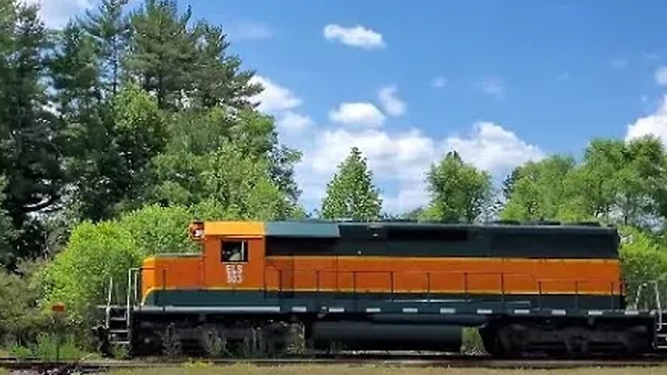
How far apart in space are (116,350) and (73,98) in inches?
1279

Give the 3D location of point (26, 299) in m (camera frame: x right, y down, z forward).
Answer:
(-10.51, 3.83, 34.70)

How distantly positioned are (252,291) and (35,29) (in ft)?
107

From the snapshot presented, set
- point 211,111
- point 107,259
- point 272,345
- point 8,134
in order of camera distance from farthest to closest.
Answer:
point 211,111
point 8,134
point 107,259
point 272,345

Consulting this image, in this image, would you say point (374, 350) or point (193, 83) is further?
point (193, 83)

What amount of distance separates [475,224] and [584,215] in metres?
33.7

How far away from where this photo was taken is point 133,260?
114 ft

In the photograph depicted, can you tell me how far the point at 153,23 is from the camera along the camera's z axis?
216ft

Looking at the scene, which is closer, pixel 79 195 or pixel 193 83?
pixel 79 195

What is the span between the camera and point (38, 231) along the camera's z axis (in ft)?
174

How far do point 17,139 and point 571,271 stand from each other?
3407 cm

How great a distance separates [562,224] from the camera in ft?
93.1

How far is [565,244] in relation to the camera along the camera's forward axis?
92.0 ft

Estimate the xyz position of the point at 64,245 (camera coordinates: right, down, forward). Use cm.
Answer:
(-1231, 265, 4660)

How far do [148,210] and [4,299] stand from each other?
7.51 m

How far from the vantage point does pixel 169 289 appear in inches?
1048

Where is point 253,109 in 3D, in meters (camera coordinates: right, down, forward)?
(-5.25, -5.11, 67.84)

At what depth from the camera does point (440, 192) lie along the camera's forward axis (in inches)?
2552

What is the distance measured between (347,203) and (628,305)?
21208 mm

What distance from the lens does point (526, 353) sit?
27.5 meters

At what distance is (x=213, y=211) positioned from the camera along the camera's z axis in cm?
4259

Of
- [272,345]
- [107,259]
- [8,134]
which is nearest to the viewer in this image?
[272,345]

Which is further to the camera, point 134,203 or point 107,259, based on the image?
point 134,203
